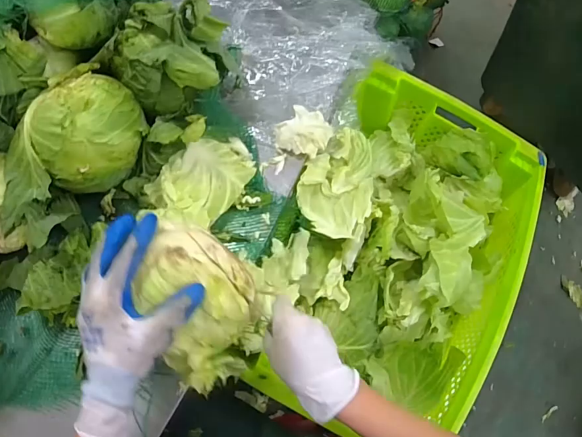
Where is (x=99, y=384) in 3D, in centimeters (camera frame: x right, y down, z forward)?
(-16.2, 14.8, 30.5)

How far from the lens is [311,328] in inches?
15.68

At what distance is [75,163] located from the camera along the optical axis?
0.42 meters

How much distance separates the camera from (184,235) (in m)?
0.37

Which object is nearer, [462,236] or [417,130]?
[462,236]

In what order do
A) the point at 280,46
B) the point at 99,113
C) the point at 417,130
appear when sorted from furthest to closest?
the point at 417,130 → the point at 280,46 → the point at 99,113

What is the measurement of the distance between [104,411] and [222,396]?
27.5cm

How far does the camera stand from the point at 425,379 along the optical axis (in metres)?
0.67

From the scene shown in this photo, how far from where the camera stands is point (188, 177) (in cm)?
52.7

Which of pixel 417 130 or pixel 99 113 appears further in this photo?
pixel 417 130

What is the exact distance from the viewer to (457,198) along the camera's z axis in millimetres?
697

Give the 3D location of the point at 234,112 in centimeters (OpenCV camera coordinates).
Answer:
(-8.1, -15.8, 58.5)

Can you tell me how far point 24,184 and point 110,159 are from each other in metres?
0.12

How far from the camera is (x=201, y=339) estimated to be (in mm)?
366

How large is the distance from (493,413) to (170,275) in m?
1.42

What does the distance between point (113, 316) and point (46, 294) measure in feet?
0.61

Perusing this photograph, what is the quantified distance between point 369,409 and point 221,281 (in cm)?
19.7

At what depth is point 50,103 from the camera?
1.306ft

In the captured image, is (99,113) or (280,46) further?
(280,46)

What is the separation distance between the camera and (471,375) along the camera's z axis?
57.0 cm

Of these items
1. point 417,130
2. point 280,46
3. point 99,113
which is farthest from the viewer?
point 417,130

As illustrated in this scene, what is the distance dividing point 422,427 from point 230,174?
1.271 ft

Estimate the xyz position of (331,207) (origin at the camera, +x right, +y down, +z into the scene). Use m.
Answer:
(0.061, -0.016, 0.599)
